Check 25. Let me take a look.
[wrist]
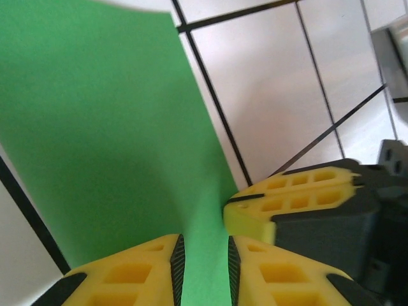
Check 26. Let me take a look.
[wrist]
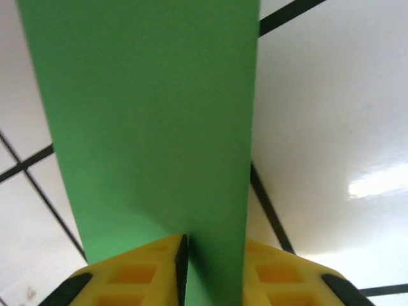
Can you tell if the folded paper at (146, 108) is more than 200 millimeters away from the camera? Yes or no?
No
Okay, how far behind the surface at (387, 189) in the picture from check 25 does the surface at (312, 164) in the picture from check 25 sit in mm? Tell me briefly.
90 millimeters behind.
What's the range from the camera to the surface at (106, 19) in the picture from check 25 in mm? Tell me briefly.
I'd say 110 millimeters.
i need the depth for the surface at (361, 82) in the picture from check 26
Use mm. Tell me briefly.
Estimated at 70 millimeters.
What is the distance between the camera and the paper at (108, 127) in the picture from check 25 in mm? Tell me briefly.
I'd say 109 millimeters.
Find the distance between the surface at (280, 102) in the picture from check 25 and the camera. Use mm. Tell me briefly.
Estimated at 168 millimeters.
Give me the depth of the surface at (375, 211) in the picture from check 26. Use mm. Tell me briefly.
The camera is 82 millimeters from the surface at (375, 211) in the picture from check 26.
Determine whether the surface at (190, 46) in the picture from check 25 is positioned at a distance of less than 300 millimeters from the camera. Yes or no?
Yes
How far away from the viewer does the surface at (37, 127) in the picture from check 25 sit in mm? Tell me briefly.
95 millimeters from the camera.
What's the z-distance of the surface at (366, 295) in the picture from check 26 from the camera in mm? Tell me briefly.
95 millimeters or so.
